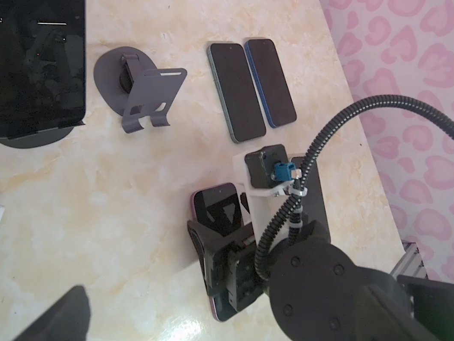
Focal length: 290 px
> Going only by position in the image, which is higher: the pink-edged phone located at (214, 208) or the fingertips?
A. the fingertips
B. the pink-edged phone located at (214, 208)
B. the pink-edged phone located at (214, 208)
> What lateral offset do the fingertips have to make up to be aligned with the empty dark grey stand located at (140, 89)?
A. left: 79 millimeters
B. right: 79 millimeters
A. left: 79 millimeters
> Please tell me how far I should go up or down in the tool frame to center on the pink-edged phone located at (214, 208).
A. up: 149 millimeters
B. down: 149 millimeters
B. down: 149 millimeters
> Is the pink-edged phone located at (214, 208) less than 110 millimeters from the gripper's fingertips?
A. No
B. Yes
A. No
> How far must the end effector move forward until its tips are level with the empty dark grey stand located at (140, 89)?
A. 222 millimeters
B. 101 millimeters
A. 222 millimeters
